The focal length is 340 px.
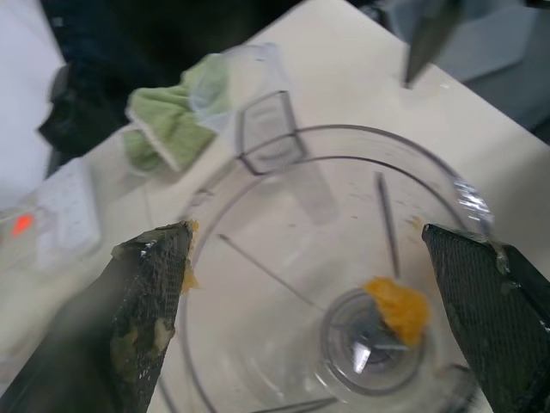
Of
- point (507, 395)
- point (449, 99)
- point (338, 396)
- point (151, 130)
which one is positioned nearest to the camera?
point (507, 395)

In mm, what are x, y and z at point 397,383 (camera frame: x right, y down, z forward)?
(87, 122, 233)

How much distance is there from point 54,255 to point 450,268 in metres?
0.462

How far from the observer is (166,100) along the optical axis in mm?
441

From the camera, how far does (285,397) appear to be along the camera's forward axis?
0.259 metres

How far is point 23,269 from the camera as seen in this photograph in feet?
1.428

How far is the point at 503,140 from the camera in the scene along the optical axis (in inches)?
11.30

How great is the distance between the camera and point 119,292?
6.2cm

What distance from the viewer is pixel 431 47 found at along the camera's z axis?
16.6 cm

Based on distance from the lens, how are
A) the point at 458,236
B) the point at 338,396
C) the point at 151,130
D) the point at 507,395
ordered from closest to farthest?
1. the point at 507,395
2. the point at 458,236
3. the point at 338,396
4. the point at 151,130

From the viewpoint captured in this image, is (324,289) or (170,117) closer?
(324,289)

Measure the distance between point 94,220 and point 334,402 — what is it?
35.6cm

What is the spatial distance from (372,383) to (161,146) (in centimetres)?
34.4

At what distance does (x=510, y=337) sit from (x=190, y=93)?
45.6 centimetres

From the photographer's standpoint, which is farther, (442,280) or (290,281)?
(290,281)

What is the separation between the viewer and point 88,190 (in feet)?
1.547

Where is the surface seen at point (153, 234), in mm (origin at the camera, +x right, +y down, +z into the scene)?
(-30, 6, 84)

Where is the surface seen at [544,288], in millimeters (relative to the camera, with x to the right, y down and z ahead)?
(50, 15, 61)

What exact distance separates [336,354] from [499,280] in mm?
216

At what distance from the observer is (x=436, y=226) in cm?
9.6

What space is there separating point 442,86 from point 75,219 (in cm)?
46.4

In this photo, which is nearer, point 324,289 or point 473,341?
point 473,341

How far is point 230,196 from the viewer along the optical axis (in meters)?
0.160
